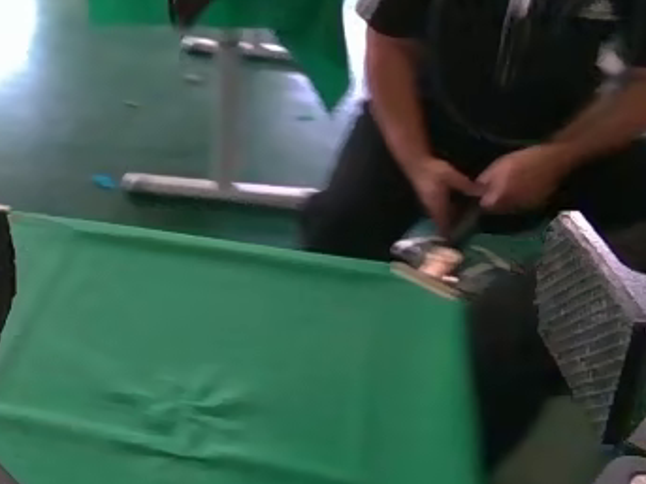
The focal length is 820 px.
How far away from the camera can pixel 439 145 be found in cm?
125.6

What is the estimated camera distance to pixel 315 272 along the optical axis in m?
0.906

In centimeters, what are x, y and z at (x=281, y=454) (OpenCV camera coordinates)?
(-3.8, 18.0, 70.7)

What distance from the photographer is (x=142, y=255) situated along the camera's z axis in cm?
89.5

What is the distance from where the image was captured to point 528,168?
44.52 inches

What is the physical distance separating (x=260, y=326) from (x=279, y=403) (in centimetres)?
10.2

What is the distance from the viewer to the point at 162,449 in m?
0.694

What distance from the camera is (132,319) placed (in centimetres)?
81.4

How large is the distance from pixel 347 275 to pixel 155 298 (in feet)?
0.692

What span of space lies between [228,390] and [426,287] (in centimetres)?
26.4

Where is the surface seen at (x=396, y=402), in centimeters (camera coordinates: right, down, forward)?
(6.4, 14.5, 77.1)

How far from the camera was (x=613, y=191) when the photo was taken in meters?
1.218

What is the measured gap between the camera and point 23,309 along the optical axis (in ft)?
2.631

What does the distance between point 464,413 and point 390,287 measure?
0.178 m

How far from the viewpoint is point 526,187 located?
3.702ft

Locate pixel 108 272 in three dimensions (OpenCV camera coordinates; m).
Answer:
(-0.232, 0.032, 0.865)
